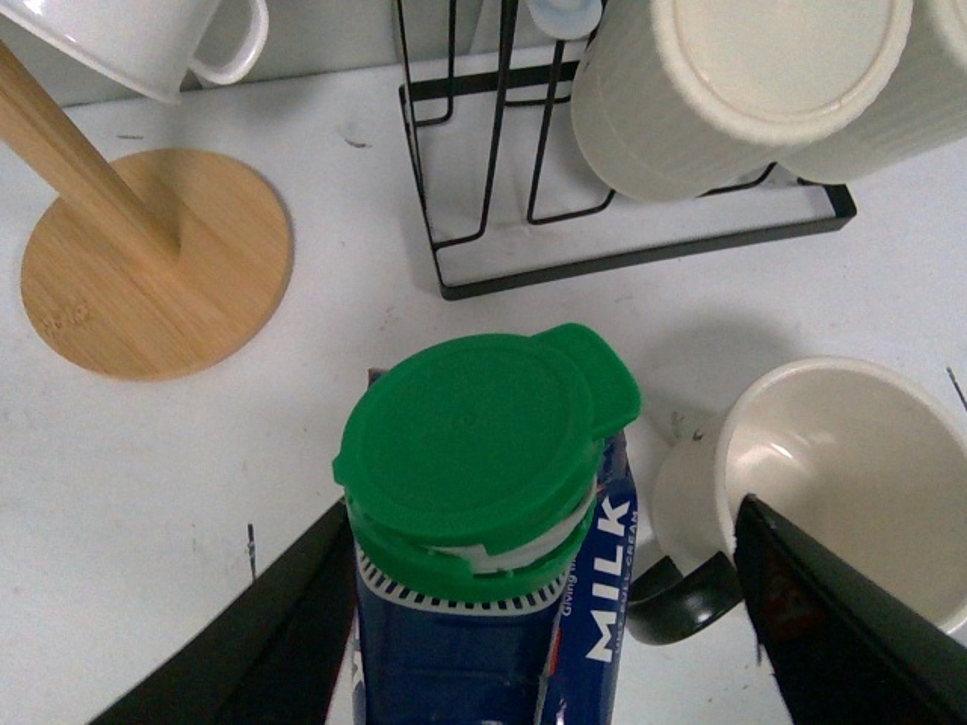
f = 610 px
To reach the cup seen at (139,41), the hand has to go left.
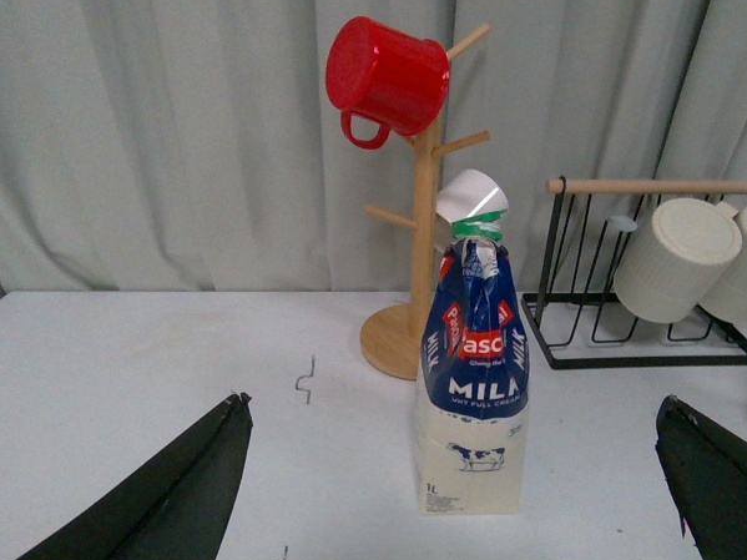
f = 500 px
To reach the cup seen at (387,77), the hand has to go left.
